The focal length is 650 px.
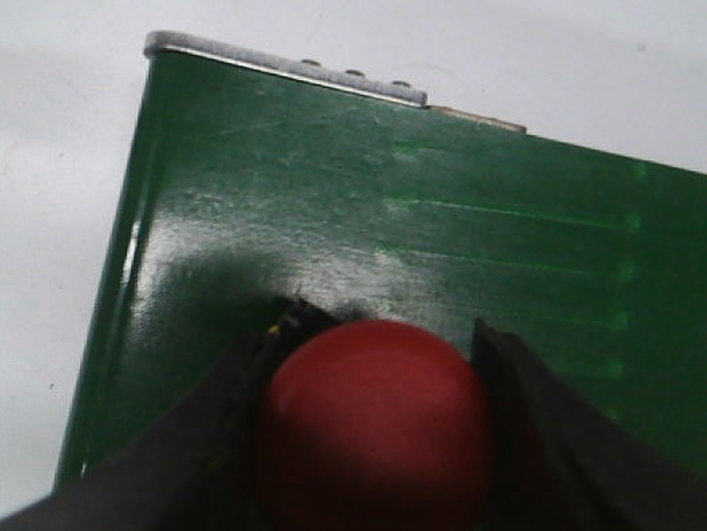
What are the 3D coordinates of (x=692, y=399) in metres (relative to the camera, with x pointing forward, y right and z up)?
(0.202, 0.104, -0.041)

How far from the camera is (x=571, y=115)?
10.86 inches

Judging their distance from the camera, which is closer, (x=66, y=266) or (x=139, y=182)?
(x=139, y=182)

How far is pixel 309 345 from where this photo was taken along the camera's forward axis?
116mm

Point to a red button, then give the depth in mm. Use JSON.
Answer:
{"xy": [373, 450], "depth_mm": 104}

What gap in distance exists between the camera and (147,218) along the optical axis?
179 mm

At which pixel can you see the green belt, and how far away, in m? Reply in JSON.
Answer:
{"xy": [477, 244], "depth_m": 0.193}

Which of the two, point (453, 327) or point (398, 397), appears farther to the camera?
point (453, 327)

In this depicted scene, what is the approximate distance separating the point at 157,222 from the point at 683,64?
0.239m

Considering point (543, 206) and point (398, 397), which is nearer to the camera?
point (398, 397)

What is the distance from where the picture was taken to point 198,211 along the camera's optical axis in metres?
0.181

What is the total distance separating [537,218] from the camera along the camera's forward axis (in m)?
0.196

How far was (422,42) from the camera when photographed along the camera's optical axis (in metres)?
0.266

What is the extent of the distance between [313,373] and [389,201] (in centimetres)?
8.9

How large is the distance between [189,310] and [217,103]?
2.27 inches

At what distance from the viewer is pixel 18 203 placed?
237 mm

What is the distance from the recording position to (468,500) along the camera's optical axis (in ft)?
0.347

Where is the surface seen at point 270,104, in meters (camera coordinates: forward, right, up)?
(0.184, -0.023, 0.045)

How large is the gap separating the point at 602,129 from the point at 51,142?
220 millimetres
